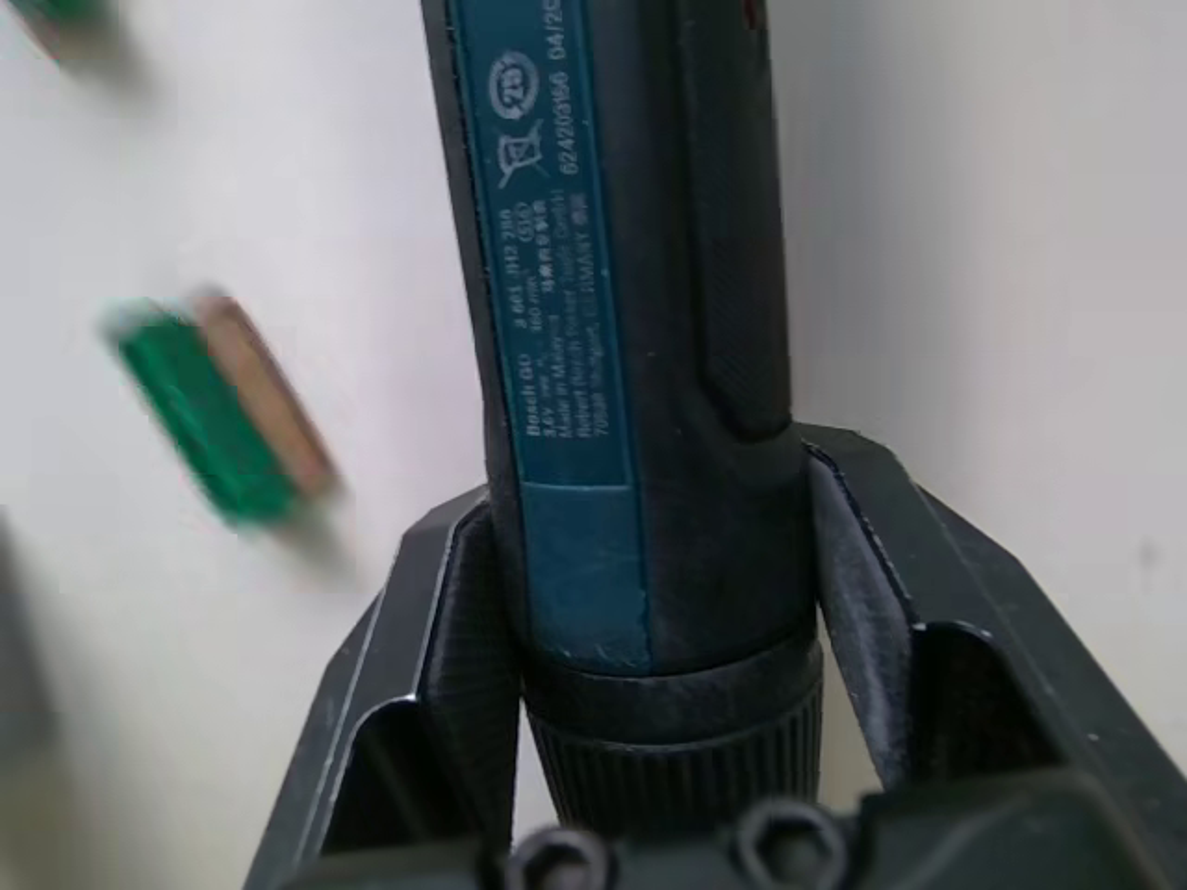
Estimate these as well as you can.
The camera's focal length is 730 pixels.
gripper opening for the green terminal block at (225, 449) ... 1.7 cm
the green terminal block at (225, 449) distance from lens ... 17.4 cm
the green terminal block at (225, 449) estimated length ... 5.9 cm
